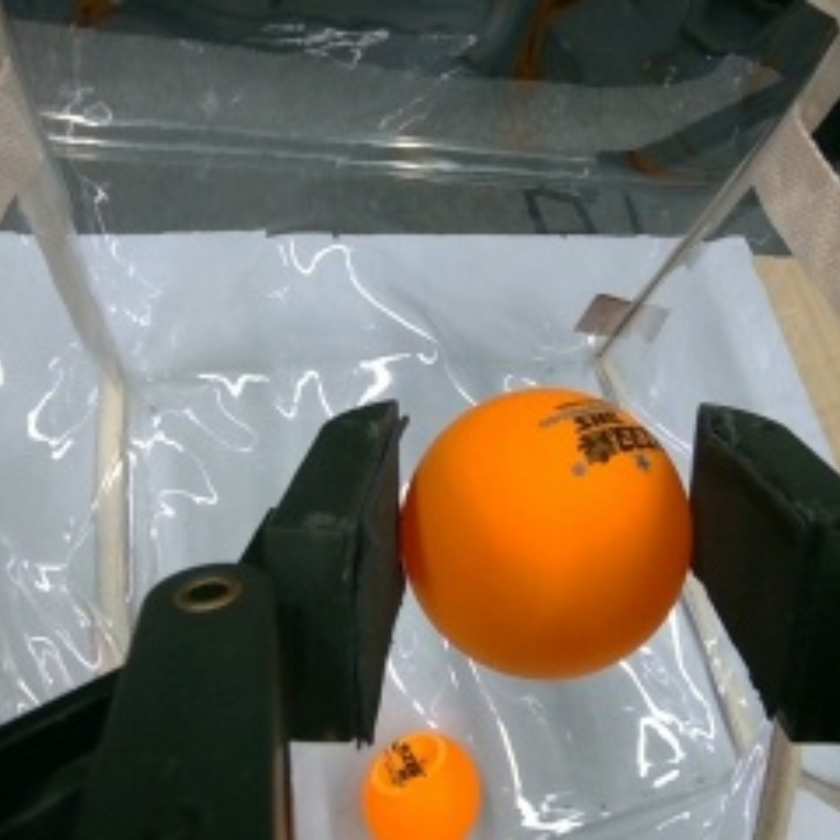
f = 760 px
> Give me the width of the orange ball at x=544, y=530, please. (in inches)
My estimate is 1.3 in.
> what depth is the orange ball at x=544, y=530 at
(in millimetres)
Looks like 77 mm.
